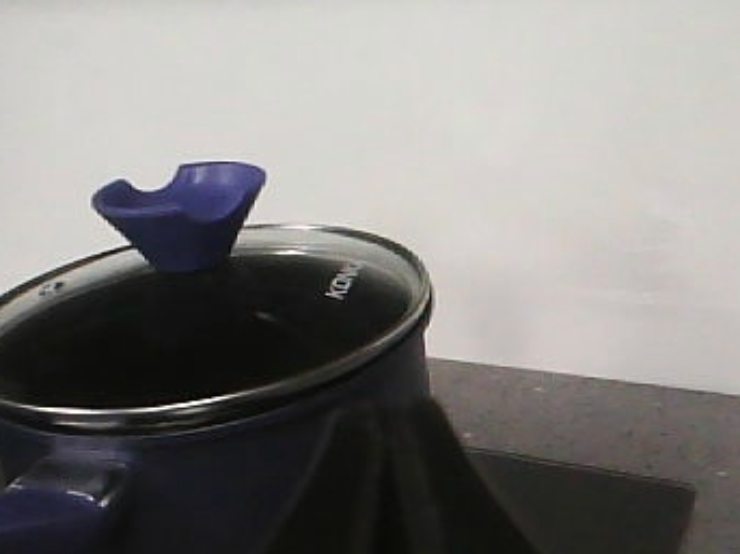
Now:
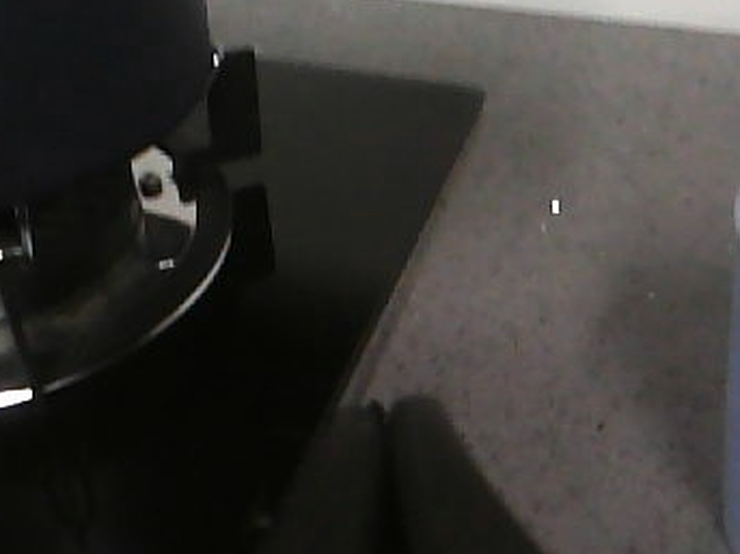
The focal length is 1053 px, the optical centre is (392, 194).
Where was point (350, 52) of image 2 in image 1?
[554, 439]
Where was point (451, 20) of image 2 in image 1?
[652, 405]
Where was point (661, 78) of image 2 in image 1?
out of view
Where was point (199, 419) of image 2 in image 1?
out of view
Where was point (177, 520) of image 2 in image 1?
out of view
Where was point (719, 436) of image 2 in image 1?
out of view
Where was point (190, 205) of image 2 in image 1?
out of view
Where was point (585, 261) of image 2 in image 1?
out of view
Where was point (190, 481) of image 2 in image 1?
out of view
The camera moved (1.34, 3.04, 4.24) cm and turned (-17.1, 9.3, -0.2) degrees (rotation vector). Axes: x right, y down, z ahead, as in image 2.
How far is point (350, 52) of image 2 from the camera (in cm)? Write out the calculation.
Same point in image 1: (554, 439)
Lens distortion: small
Without the rotation = (554, 439) rotated by (17.1, -9.3, 0.2) degrees = (379, 119)
Parallax in y = 119 − 52 = 67 px
Pixels from centre = 119 − 194 = -75 px
Depth = (focal length × move down − pixels from centre × move ahead) / parallax = (1053 × 3.04 − (-75) × 4.24) / 67 = (3201.12 − (-318)) / 67 = 3519.12 / 67 = 52.5 cm
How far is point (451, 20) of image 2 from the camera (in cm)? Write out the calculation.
Same point in image 1: (652, 405)
Lens distortion: small
Without the rotation = (652, 405) rotated by (17.1, -9.3, 0.2) degrees = (472, 86)
Parallax in y = 86 − 20 = 66 px
Pixels from centre = 86 − 194 = -108 px
Depth = (focal length × move down − pixels from centre × move ahead) / parallax = (1053 × 3.04 − (-108) × 4.24) / 66 = (3201.12 − (-457.92)) / 66 = 3659.04 / 66 = 55.4 cm
